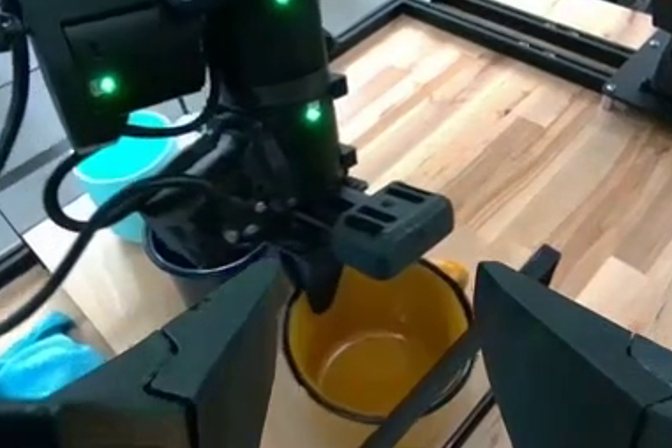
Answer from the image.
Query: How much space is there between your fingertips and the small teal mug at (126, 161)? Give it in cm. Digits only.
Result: 44.5
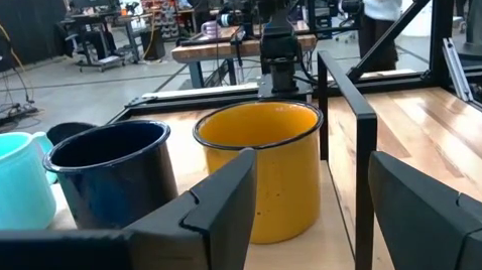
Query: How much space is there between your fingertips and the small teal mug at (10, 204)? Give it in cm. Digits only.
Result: 32.5
